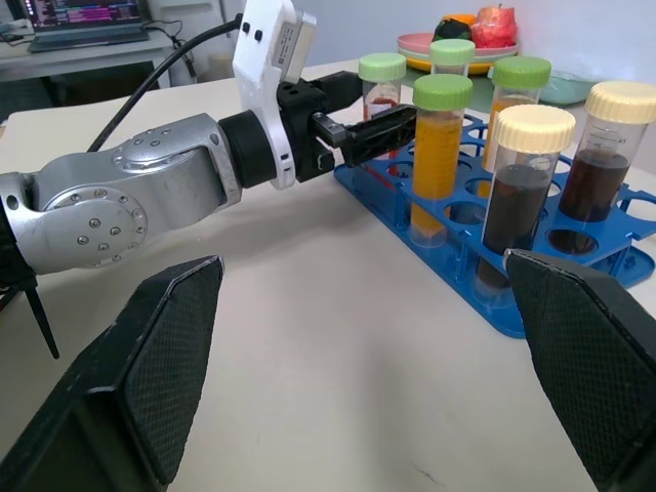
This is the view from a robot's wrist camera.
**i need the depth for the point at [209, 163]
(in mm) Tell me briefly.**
The point at [209, 163] is at a depth of 241 mm.

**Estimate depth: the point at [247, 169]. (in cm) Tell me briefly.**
Looking through the camera, the point at [247, 169] is about 25.3 cm away.

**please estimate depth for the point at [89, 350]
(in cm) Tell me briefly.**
The range from the camera to the point at [89, 350] is 6.1 cm.

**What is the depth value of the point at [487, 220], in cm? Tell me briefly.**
Measured from the camera, the point at [487, 220] is 22.5 cm away.

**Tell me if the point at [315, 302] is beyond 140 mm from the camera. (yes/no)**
yes

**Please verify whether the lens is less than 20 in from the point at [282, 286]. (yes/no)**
yes

